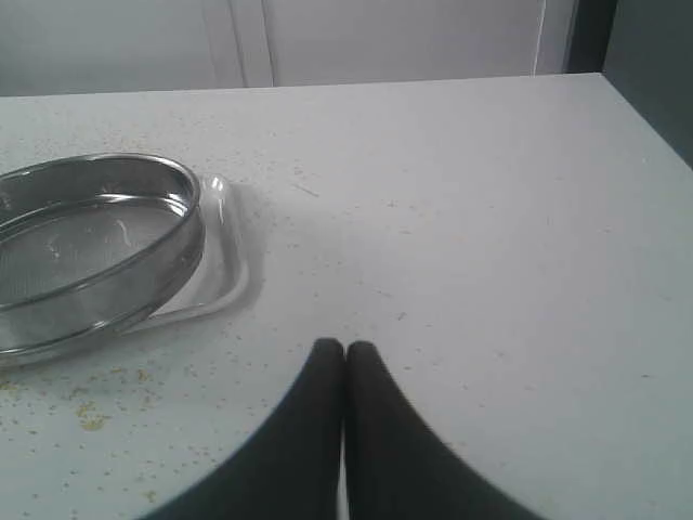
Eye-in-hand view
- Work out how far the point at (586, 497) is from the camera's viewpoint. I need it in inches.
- 10.0in
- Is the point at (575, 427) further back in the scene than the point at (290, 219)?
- no
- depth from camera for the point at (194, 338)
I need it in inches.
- 13.9in
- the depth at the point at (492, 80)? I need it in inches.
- 26.3in
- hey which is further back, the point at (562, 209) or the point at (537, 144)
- the point at (537, 144)
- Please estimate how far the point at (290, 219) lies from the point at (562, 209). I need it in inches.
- 8.9in
